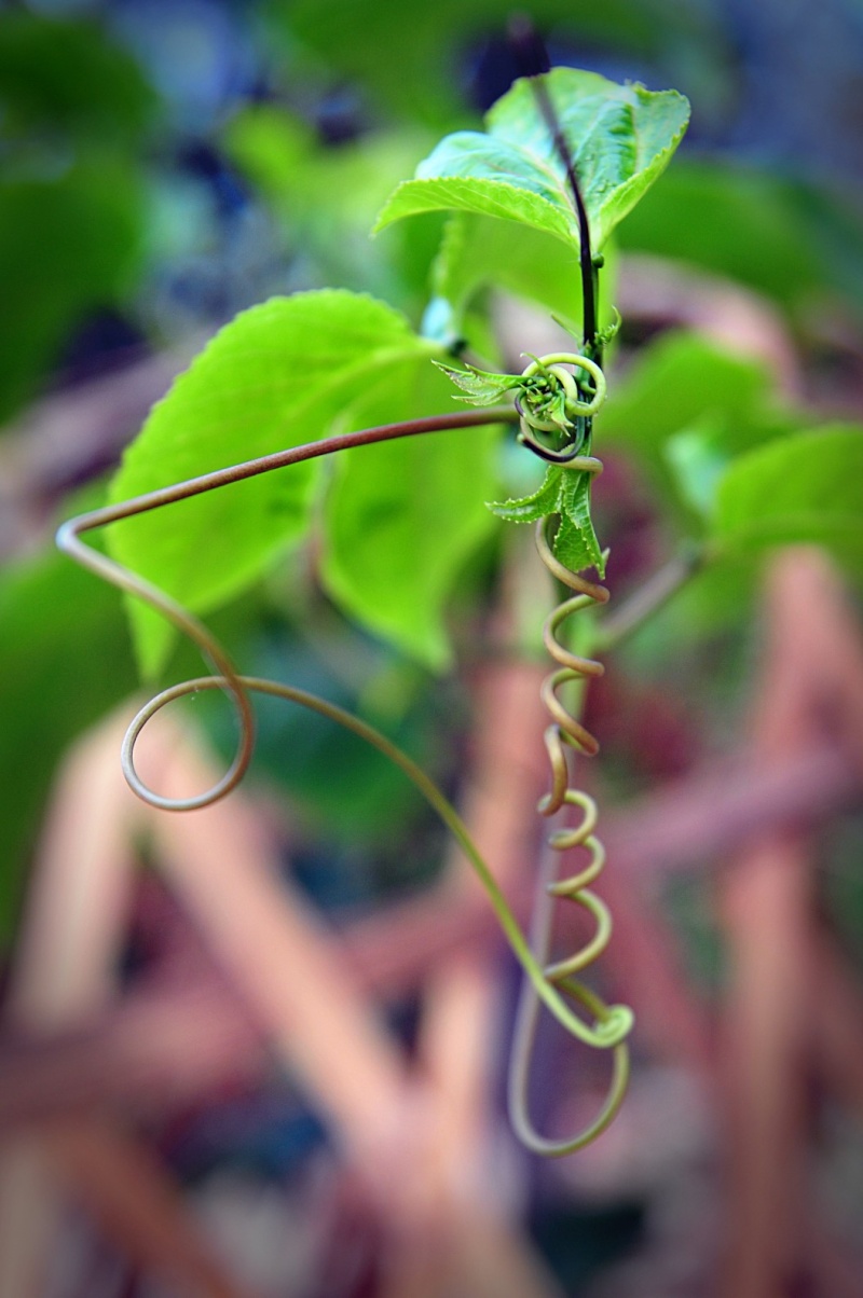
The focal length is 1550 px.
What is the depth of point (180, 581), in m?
0.24
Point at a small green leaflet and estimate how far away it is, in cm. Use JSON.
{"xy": [534, 164], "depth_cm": 18.7}
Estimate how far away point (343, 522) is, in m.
0.27
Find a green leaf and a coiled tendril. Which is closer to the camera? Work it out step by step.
Green leaf: pixel (242, 424), depth ≈ 22.3 cm
Coiled tendril: pixel (562, 788), depth ≈ 19.3 cm
Depths: 19.3 < 22.3
Closer to the camera: coiled tendril
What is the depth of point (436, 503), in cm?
28.4
